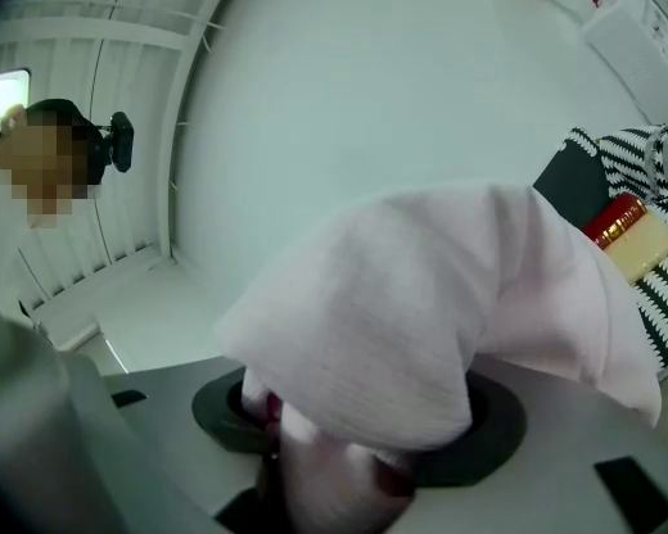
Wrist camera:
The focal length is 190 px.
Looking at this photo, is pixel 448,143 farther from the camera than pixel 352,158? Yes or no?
no

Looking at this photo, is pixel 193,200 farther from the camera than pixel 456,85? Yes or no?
yes

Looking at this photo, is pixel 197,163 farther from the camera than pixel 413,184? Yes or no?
yes

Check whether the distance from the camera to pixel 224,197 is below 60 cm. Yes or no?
no

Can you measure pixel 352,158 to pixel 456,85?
about 54.5 cm

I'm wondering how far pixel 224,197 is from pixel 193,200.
about 44.6 cm

